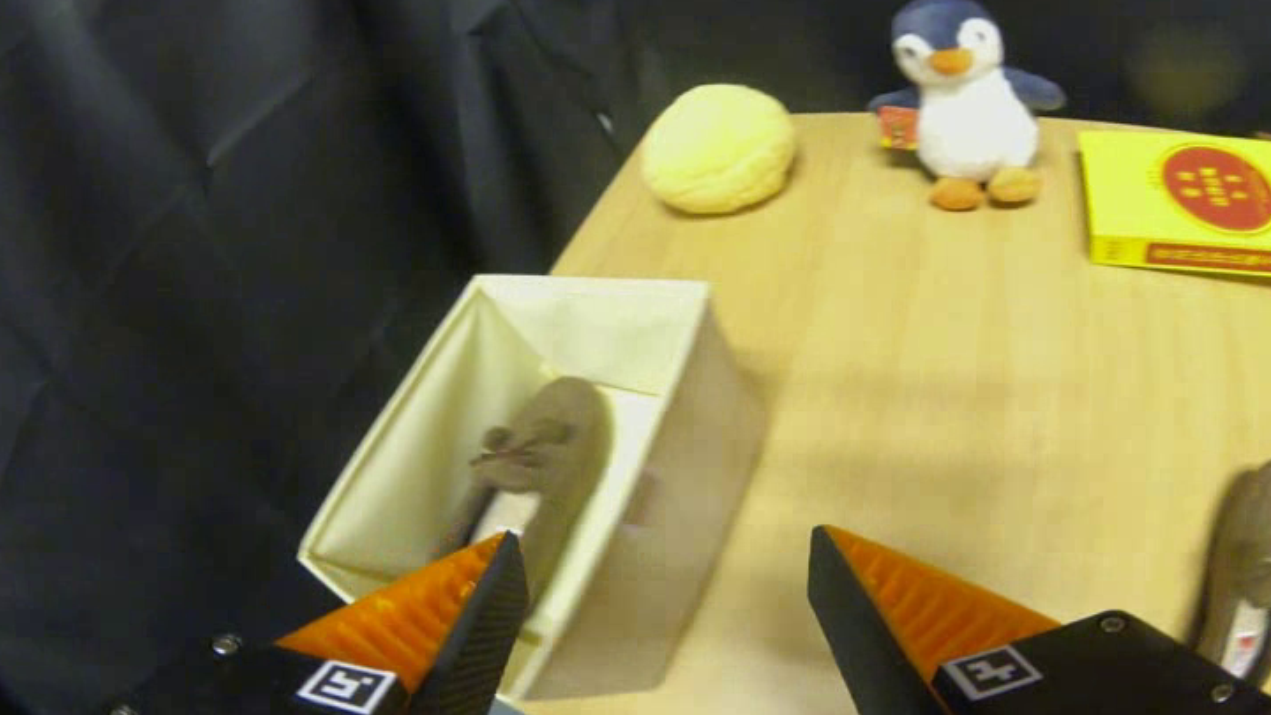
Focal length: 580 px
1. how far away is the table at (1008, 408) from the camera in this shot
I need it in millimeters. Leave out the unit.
354
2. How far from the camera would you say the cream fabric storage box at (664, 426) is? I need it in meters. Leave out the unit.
0.287
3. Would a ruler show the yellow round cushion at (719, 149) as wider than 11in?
No
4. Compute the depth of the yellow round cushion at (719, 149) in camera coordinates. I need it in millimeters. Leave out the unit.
551
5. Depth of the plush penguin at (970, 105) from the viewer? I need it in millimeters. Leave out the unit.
435
